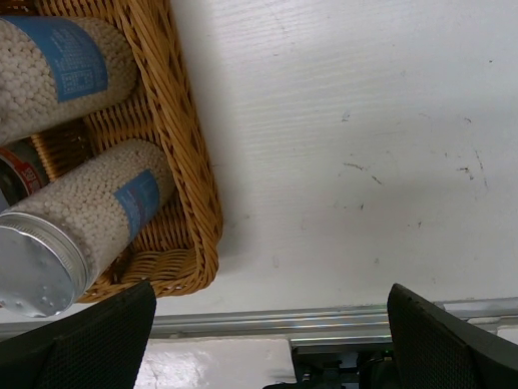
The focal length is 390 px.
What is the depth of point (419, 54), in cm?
26.6
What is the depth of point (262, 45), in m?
0.274
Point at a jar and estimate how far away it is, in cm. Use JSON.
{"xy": [36, 258], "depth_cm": 19.1}
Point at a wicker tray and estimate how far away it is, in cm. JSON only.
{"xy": [173, 253], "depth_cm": 35.5}
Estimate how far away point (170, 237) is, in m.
0.356
